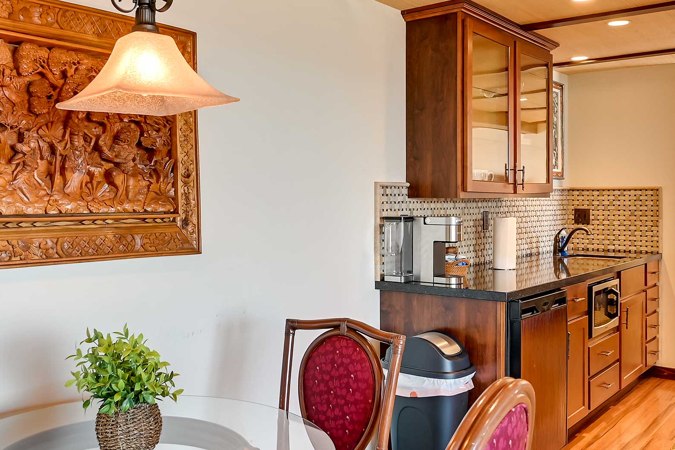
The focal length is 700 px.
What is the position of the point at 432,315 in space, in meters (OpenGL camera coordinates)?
(0.46, -0.46, -3.59)

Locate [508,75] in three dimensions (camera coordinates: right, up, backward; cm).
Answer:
(97, 87, -420)

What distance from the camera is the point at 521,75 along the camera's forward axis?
4364mm

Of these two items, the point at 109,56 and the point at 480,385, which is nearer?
the point at 109,56

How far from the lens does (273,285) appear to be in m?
2.94

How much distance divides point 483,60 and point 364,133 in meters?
0.90

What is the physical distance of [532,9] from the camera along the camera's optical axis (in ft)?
12.9

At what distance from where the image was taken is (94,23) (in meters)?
2.19

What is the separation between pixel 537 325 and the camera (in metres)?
3.60

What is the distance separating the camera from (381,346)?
301 centimetres

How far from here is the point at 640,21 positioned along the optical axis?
13.7 ft

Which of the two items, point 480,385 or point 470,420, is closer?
point 470,420

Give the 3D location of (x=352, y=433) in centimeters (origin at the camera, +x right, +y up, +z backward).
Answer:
(4, -68, -232)

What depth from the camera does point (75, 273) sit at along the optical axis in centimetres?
217

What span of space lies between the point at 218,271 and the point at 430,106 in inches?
65.1

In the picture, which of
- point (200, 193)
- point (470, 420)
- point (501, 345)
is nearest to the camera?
point (470, 420)

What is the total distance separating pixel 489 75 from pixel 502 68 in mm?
182

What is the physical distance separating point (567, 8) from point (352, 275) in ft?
6.17

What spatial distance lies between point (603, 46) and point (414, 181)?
198 cm

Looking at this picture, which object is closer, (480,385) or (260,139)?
(260,139)

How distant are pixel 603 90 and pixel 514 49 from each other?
6.37 ft

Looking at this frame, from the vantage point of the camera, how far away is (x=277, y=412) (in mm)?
2185

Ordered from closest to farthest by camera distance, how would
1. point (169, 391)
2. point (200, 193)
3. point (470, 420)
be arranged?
point (470, 420) → point (169, 391) → point (200, 193)
